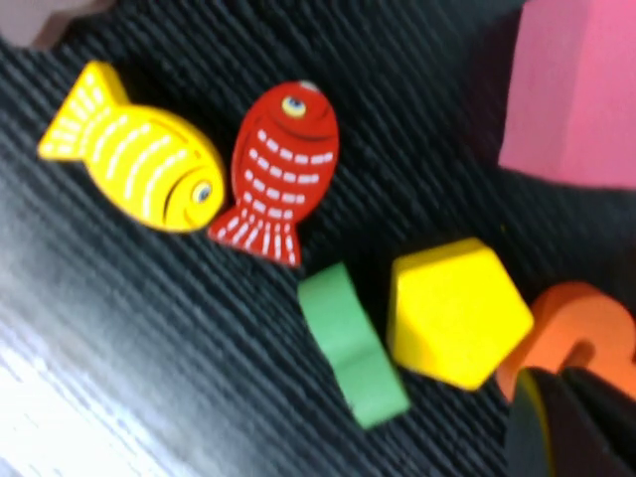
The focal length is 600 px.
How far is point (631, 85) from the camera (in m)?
0.117
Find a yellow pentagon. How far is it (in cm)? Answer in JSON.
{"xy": [452, 313], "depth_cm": 14.3}
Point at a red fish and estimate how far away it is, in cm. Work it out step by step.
Location: (276, 174)
Edge pixels: (252, 253), (308, 85)
Size in pixels = sqrt((308 - 252)**2 + (253 - 85)**2) = 177 px
Actual size ~ 4.1 cm
Distance = focal length * actual size / size in pixels = 600 * 4.1 / 177 = 13.9 cm
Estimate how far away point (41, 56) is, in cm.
14.0
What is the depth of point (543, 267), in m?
0.160
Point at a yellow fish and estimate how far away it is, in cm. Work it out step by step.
Location: (134, 160)
Edge pixels: (64, 103), (219, 208)
Size in pixels = sqrt((219 - 64)**2 + (208 - 103)**2) = 187 px
Actual size ~ 4.0 cm
Distance = focal length * actual size / size in pixels = 600 * 4.0 / 187 = 12.8 cm
